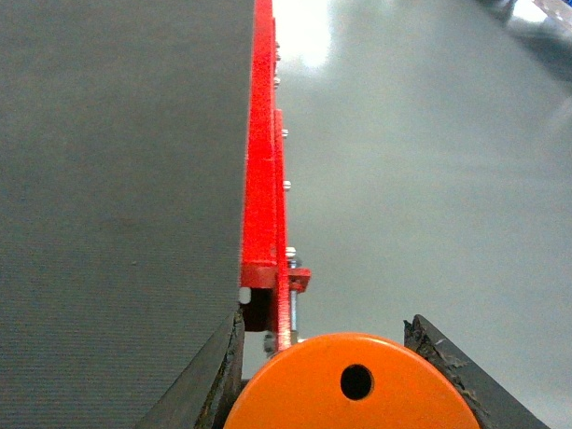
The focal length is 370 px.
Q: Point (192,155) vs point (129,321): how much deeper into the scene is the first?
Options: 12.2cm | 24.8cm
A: 12.2cm
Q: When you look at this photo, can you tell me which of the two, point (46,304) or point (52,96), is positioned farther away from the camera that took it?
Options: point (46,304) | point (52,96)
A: point (52,96)
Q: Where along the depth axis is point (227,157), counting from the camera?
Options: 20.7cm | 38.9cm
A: 38.9cm
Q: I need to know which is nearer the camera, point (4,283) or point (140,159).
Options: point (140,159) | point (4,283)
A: point (4,283)
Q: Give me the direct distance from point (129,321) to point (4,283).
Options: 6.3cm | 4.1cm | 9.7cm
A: 9.7cm
